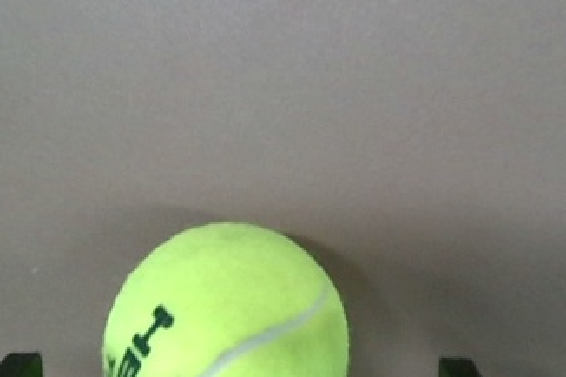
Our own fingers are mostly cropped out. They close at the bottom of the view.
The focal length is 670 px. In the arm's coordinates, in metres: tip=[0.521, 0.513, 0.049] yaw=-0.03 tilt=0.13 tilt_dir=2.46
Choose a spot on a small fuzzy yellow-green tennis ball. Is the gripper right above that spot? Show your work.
Small fuzzy yellow-green tennis ball: at (226, 348)
Spot straight below the gripper: (246, 372)
Error right in the image ≈ -0.003 m
Error up in the image ≈ 0.010 m
Image right, in the arm's axes = (cos(yaw), sin(yaw)) = (cos(-0.03), sin(-0.03)) = (1.000, -0.030)
Image up, in the arm's axes = (-sin(yaw), cos(yaw)) = (0.030, 1.000)
Move = error right × image right + error up × image up = -0.003 × (1.000, -0.030) + 0.010 × (0.030, 1.000) = (-0.003, 0.010) m
New position = tip + move = (0.521, 0.513) + (-0.003, 0.010) = (0.518, 0.523) m
Length of the move = √((-0.003)² + 0.010²) = 0.010 m
Lined up (within 0.02 m)? 0.010 < 0.02, so yes
